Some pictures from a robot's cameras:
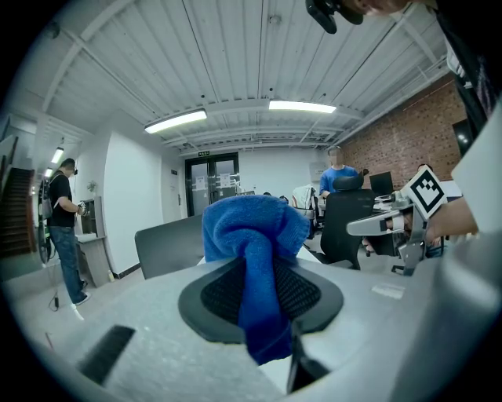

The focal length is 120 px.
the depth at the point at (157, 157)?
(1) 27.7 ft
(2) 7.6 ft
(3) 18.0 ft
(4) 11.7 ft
2
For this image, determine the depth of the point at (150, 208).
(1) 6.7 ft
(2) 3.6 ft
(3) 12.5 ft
1
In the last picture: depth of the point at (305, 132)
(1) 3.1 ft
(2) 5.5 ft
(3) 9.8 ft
3
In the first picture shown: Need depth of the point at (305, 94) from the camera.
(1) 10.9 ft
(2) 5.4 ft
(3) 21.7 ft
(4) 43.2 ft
2
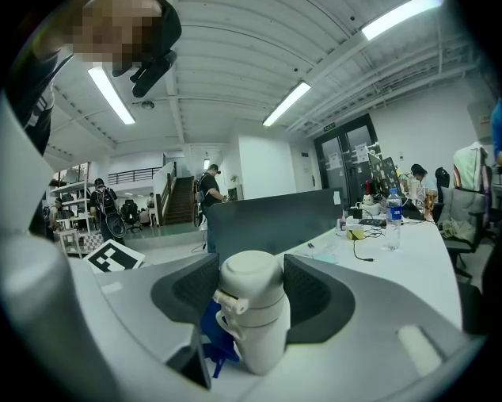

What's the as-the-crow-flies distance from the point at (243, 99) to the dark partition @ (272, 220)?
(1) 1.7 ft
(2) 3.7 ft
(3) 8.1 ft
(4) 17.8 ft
3
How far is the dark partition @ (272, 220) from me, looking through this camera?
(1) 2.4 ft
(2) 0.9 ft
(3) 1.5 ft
3
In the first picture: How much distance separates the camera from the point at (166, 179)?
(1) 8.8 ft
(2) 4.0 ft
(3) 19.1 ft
1
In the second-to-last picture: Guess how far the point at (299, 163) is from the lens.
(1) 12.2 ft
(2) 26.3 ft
1
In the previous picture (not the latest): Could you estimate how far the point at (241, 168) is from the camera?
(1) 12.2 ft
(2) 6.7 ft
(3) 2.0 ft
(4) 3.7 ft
1
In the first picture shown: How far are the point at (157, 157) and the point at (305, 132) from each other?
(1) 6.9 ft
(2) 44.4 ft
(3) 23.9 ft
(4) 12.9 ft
4
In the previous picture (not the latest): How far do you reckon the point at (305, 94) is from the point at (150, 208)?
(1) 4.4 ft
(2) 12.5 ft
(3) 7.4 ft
2
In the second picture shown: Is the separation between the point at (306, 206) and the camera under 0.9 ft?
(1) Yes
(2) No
2
